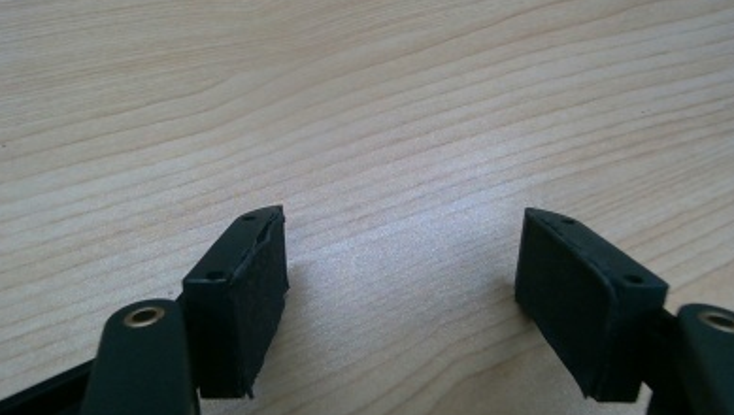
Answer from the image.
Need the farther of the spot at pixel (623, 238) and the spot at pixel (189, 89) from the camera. Of the two, the spot at pixel (623, 238) and the spot at pixel (189, 89), the farther is the spot at pixel (189, 89).
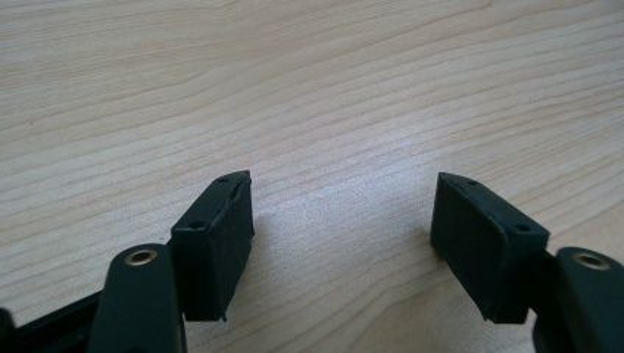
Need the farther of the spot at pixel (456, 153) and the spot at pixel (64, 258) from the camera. Of the two, the spot at pixel (456, 153) and the spot at pixel (64, 258), the farther is the spot at pixel (456, 153).
